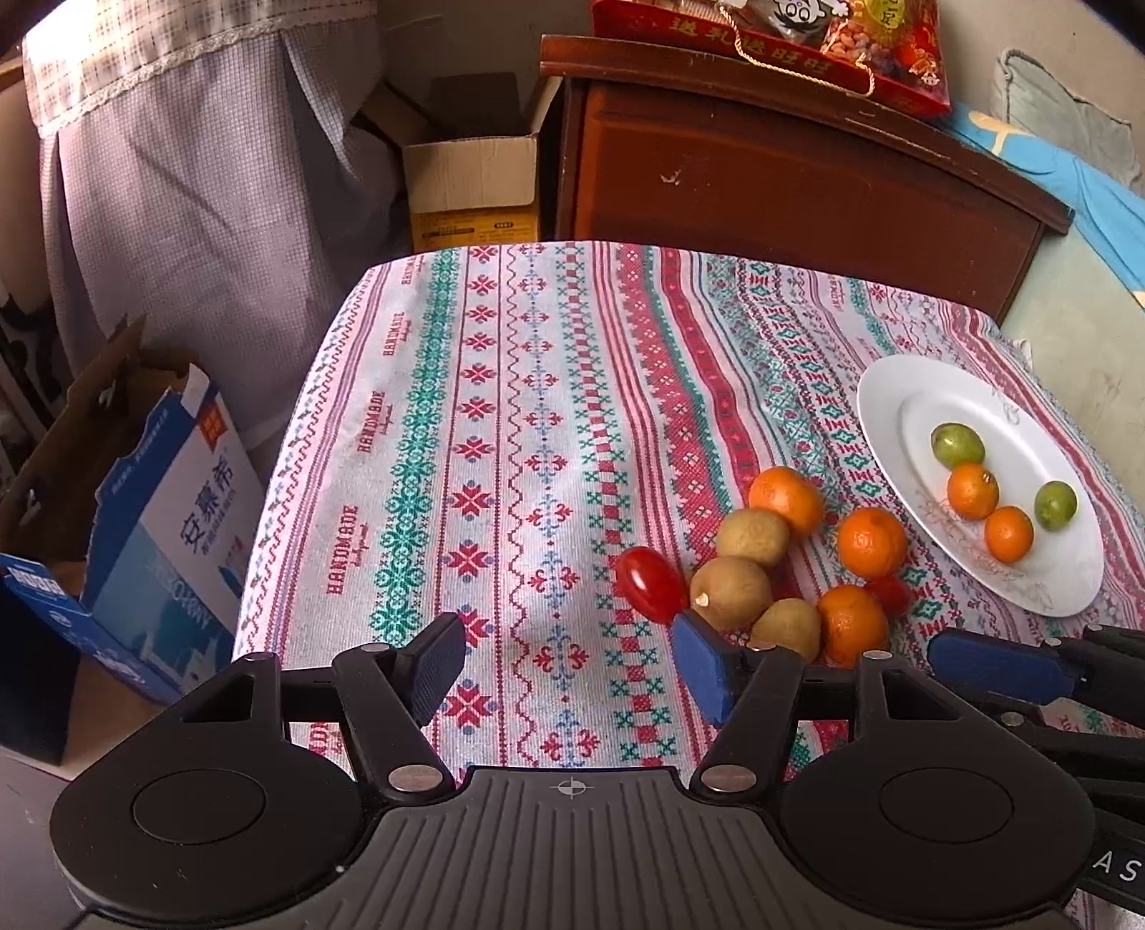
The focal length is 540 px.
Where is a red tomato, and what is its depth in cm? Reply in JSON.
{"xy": [647, 581], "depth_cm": 18.3}
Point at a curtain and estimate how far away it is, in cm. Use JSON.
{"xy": [179, 179], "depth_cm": 28.4}
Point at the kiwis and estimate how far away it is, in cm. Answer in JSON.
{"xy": [731, 591], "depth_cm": 17.4}
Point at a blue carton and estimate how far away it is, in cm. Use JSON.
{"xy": [165, 529], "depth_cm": 32.9}
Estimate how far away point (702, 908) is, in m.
0.039
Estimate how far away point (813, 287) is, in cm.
35.8
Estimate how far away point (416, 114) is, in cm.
55.3
